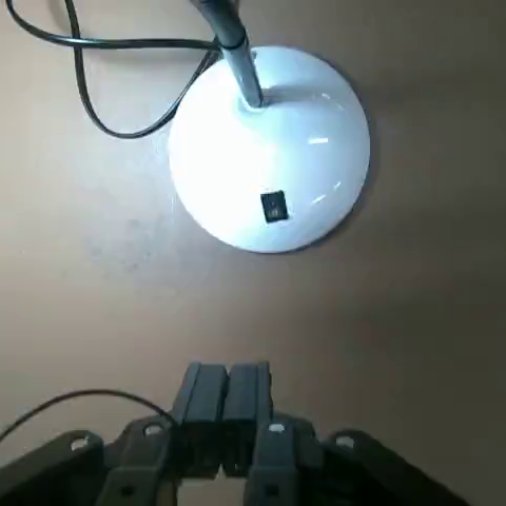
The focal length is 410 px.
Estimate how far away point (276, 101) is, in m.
0.274
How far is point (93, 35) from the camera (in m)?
0.291
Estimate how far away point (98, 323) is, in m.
0.326
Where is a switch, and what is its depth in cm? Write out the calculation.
Location: (274, 207)
Edge pixels: (271, 192), (277, 220)
Size in the image = √((277 - 271)² + (220 - 192)²) = 29 px
Actual size ≈ 2.0 cm
Depth = focal length × actual size / size in the image = 410 × 2.0 / 29 = 28.3 cm
